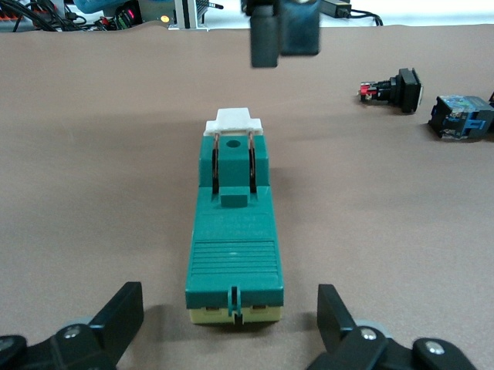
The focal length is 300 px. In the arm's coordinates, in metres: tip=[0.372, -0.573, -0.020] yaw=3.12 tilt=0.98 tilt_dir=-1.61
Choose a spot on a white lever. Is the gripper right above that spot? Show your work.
White lever: pixel (233, 120)
Where the gripper would land: (230, 301)
Gap right in the picture ≈ 0.000 m
Gap up in the picture ≈ 0.099 m
Picture right, in the arm's axes = (cos(yaw), sin(yaw)) = (cos(3.12), sin(3.12)) = (-1.000, 0.022)
Picture up, in the arm's axes = (-sin(yaw), cos(yaw)) = (-0.022, -1.000)
Move = gap right * picture right + gap up * picture up = 0.000 * (-1.000, 0.022) + 0.099 * (-0.022, -1.000) = (-0.002, -0.099) m
Goal = tip + move = (0.372, -0.573) + (-0.002, -0.099) = (0.370, -0.672) m
Length of the move = sqrt((-0.002)^2 + (-0.099)^2) = 0.099 m
Lined up (within 0.02 m)? 0.099 >= 0.02, so no
